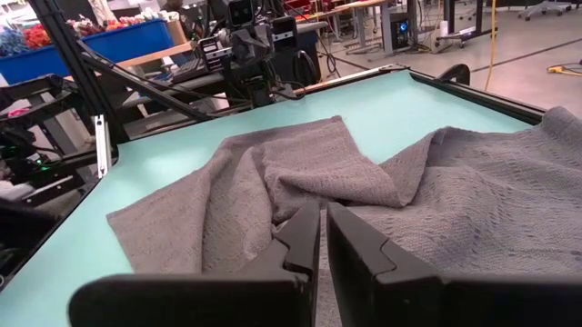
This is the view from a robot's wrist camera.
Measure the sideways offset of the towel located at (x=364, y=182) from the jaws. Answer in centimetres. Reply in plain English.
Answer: Measured left/right from the fingertips, the towel located at (x=364, y=182) sits 7.6 centimetres to the right.
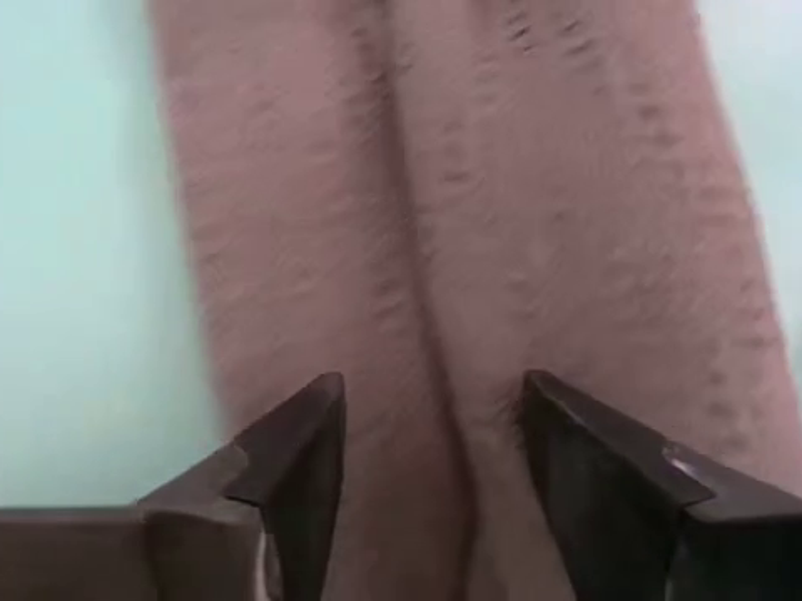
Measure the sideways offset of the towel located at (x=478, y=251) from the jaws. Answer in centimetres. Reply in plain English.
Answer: Measured left/right from the fingertips, the towel located at (x=478, y=251) sits 1.1 centimetres to the right.
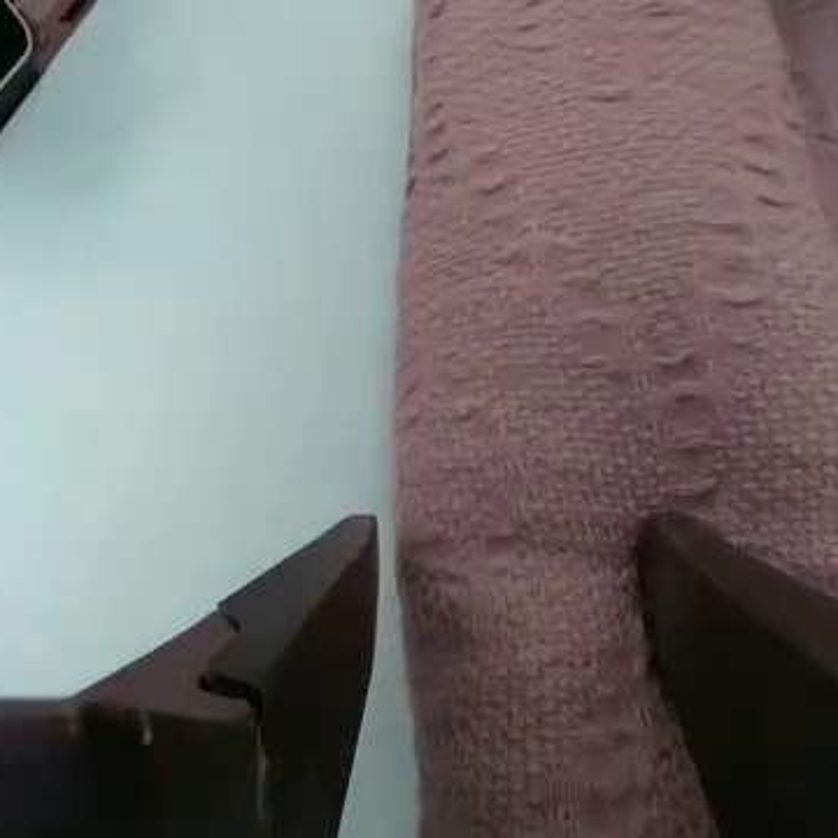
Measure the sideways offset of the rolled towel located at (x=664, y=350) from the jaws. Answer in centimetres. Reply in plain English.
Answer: Measured left/right from the fingertips, the rolled towel located at (x=664, y=350) sits 2.5 centimetres to the right.
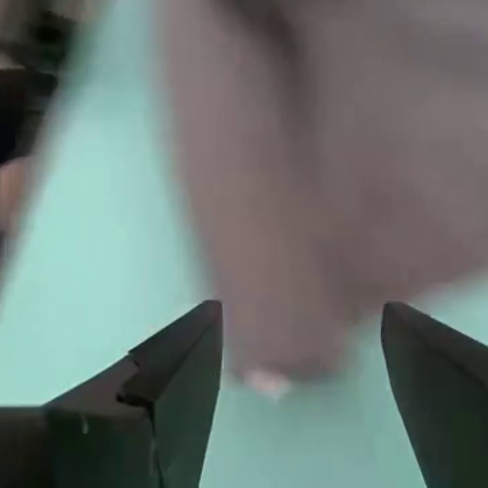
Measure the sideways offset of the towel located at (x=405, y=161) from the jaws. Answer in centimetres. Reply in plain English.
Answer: Measured left/right from the fingertips, the towel located at (x=405, y=161) sits 6.5 centimetres to the right.
